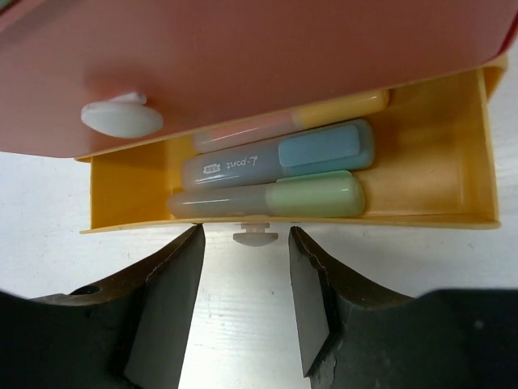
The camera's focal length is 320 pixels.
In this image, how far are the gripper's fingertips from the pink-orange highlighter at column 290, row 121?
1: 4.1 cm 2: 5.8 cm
2
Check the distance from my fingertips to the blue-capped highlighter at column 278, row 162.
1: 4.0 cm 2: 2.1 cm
1
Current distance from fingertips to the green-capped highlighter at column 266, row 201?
2.1 cm
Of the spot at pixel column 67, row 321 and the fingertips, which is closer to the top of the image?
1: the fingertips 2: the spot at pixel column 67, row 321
1
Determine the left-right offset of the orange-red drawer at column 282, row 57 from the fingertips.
right by 1.1 cm
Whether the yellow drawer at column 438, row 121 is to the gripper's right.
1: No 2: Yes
2
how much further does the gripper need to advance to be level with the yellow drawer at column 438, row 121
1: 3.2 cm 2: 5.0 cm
1
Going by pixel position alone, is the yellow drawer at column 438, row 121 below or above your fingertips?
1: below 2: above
2
